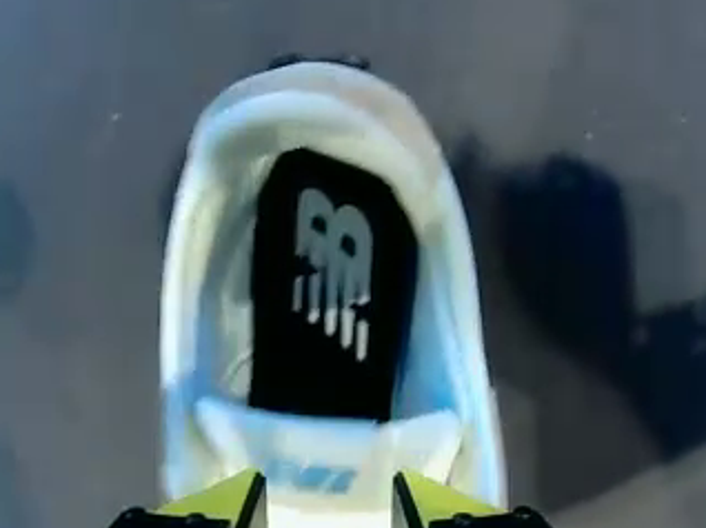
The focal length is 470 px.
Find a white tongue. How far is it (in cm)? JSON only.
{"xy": [318, 460], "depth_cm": 12.6}
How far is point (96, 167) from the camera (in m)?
0.20
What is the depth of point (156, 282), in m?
0.21
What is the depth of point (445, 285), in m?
0.12
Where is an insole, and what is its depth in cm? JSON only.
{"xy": [331, 242], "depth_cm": 16.2}
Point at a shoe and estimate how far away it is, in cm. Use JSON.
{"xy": [323, 360], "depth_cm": 17.0}
